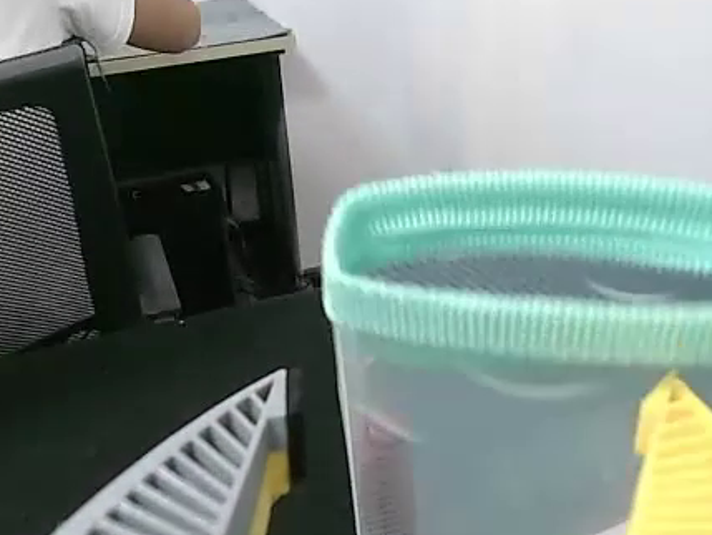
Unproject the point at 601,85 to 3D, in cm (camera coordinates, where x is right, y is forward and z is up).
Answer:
(37.3, 115.3, 27.6)

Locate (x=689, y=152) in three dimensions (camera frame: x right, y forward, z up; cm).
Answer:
(44.5, 101.9, 15.4)

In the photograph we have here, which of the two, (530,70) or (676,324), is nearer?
(676,324)

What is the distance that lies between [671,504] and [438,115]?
1647mm

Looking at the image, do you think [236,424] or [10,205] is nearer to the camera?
[236,424]

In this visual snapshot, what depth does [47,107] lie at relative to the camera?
532mm

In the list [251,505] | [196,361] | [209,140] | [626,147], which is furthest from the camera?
[209,140]

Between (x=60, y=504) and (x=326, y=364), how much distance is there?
0.16 m

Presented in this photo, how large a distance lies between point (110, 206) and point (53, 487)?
278 millimetres

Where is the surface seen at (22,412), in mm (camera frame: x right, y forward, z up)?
(-187, 423, -81)

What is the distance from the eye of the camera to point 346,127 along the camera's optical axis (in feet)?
6.31

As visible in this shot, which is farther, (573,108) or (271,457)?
(573,108)

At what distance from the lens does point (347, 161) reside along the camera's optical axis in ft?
6.46

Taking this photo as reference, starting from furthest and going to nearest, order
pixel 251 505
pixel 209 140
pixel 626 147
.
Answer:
pixel 209 140
pixel 626 147
pixel 251 505

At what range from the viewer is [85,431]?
1.336 feet

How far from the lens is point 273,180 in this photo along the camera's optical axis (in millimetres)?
1821

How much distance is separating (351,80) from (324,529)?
163.5 cm

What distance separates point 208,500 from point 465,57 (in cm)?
150.9

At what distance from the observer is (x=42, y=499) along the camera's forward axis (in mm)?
364

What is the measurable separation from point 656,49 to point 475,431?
996 mm

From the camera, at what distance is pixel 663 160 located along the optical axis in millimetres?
1068

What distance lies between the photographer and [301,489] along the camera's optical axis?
0.36 metres

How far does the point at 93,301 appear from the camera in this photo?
639 millimetres
